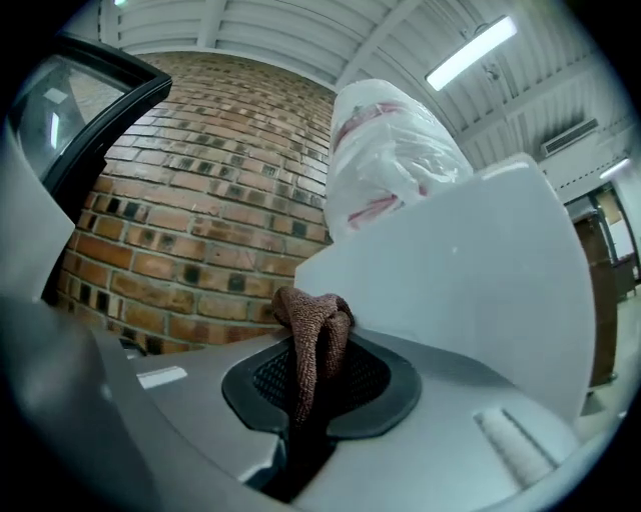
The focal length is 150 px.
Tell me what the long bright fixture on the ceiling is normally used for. It is used to light up the room.
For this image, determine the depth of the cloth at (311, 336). 3.0 inches.
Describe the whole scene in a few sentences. A brown cloth is held in a dark gripper in front of a glossy white surface, with a bundle wrapped in clear plastic behind it. A brick wall rises on the left beside a black-framed glass panel. Overhead is a white ribbed ceiling with bright strip lights.
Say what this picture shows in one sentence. A wide-angle view of a gripper holding a brown cloth indoors, near a brick wall and a plastic-wrapped bundle.
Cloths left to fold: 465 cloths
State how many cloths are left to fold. 465 cloths
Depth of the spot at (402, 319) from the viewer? 2.8 inches.
